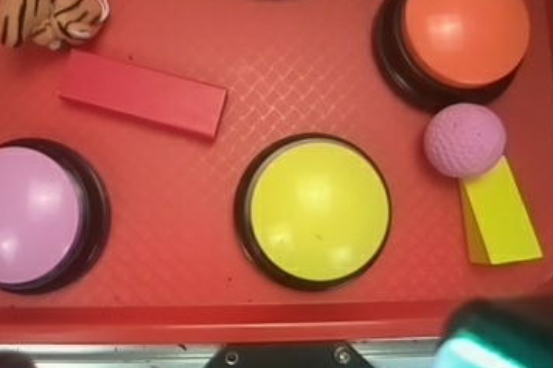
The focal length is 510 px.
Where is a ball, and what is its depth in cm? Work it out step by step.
Position in the image: (463, 142)
Endpoints: (436, 169), (493, 112)
Size in the image = √((493 - 436)² + (169 - 112)²) = 81 px
Physical size ≈ 4.2 cm
Distance = focal length · physical size / size in the image = 510 · 4.2 / 81 = 26.4 cm
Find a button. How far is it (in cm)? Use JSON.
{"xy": [17, 216], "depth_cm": 25.6}
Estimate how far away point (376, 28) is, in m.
0.303
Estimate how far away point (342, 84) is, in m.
0.301
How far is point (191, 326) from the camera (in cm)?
27.3
